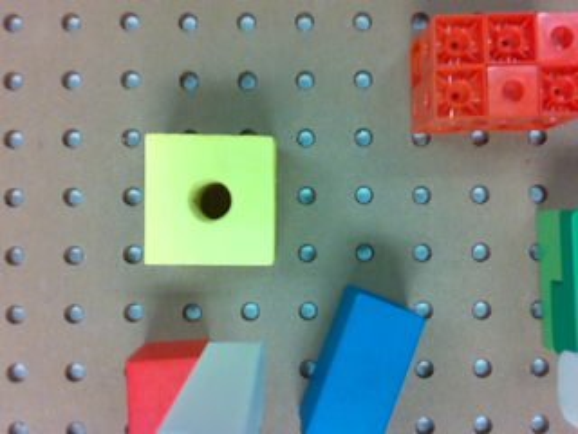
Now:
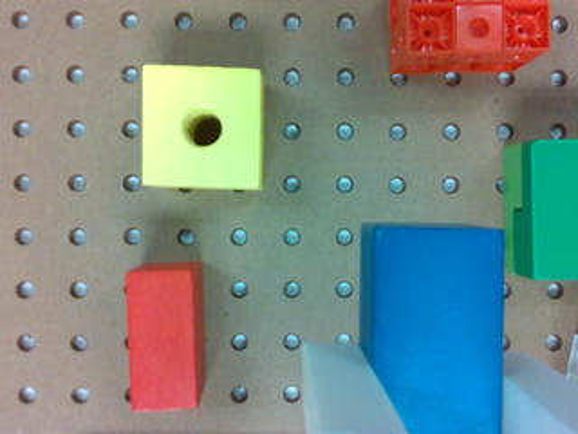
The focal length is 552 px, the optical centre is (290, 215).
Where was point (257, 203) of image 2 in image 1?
[269, 274]
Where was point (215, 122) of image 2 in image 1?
[224, 190]
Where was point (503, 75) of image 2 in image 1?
[533, 132]
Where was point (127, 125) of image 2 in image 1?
[128, 192]
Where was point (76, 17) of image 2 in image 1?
[73, 77]
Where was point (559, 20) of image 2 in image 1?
out of view
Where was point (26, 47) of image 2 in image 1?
[18, 110]
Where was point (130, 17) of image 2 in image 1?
[131, 76]
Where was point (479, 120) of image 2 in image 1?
[509, 182]
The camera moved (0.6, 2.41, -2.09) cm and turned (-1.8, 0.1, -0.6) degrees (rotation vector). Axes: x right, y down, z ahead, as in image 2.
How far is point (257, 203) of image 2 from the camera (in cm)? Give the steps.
In image 1: (269, 274)
Lens distortion: small
Without the rotation = (269, 274) rotated by (1.8, -0.1, 0.6) degrees = (268, 256)
Disparity in y = 256 - 203 = 53 px
Pixels from centre = 256 - 215 = 41 px
Depth = (focal length * move down - pixels from centre * move ahead) / disparity = (552 * 2.41 - 41 * (-2.09)) / 53 = (1330.32 - (-85.69)) / 53 = 1416.01 / 53 = 26.7 cm
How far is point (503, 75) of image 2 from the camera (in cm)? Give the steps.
In image 1: (533, 132)
Lens distortion: small
Without the rotation = (533, 132) rotated by (1.8, -0.1, 0.6) degrees = (534, 117)
Disparity in y = 117 - 75 = 42 px
Pixels from centre = 117 - 215 = -98 px
Depth = (focal length * move down - pixels from centre * move ahead) / disparity = (552 * 2.41 - (-98) * (-2.09)) / 42 = (1330.32 - 204.82) / 42 = 1125.5 / 42 = 26.8 cm
